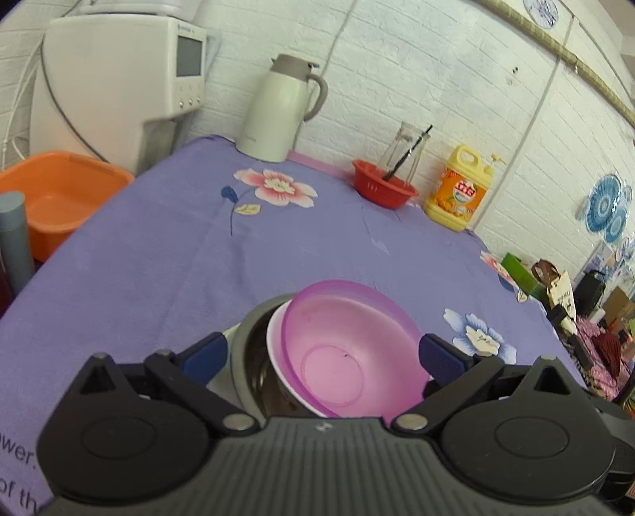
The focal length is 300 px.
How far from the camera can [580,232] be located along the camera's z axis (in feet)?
3.200

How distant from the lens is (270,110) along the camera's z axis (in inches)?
22.72

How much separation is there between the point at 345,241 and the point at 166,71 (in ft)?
1.555

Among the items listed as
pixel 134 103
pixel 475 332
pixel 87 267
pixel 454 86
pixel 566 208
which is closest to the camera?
pixel 87 267

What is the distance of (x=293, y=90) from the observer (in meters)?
0.566

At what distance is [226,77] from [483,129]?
0.751m

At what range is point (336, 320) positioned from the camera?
19.1 cm

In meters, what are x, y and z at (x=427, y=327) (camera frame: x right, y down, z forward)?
(0.124, 0.079, 0.348)

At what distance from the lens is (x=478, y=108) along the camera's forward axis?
2.324 feet

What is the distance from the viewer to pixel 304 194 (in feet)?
1.787

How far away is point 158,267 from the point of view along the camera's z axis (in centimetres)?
25.1

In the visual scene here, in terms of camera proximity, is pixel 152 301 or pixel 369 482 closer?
pixel 369 482

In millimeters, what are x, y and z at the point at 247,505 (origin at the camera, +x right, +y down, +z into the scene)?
(-13, 40, 36)

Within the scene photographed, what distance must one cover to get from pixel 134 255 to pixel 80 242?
67 mm

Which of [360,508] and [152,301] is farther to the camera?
[152,301]

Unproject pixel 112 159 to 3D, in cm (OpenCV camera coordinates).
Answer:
(-47.4, -23.0, 49.6)

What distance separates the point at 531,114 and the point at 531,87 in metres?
0.098

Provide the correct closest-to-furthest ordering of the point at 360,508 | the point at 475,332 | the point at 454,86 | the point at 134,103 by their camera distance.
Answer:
the point at 360,508
the point at 475,332
the point at 134,103
the point at 454,86

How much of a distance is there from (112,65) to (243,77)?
34.7cm

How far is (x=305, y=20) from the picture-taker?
0.559 m

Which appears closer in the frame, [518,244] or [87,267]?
[87,267]

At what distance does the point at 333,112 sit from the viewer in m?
0.712

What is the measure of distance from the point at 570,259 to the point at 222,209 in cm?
147.4
